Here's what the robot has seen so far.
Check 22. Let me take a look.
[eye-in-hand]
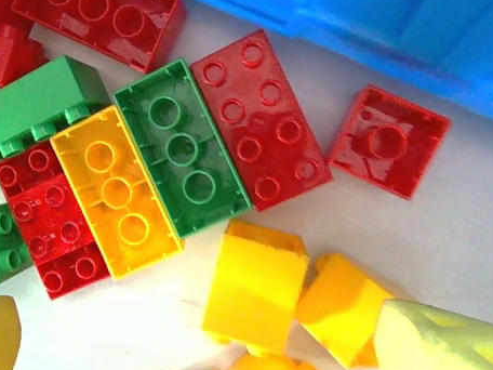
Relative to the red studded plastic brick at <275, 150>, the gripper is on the left.
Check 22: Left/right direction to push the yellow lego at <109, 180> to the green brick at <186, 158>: right.
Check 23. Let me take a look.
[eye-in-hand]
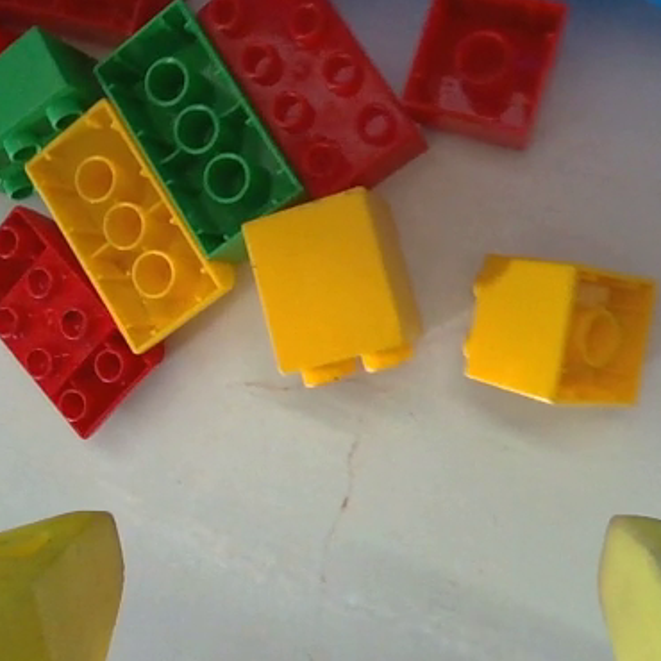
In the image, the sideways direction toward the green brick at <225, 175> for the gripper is left.
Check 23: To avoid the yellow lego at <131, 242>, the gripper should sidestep right.
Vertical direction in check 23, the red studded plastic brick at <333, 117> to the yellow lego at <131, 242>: down.
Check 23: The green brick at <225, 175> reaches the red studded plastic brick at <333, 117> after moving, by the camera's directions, 3 centimetres to the right, 1 centimetre up and 1 centimetre back.
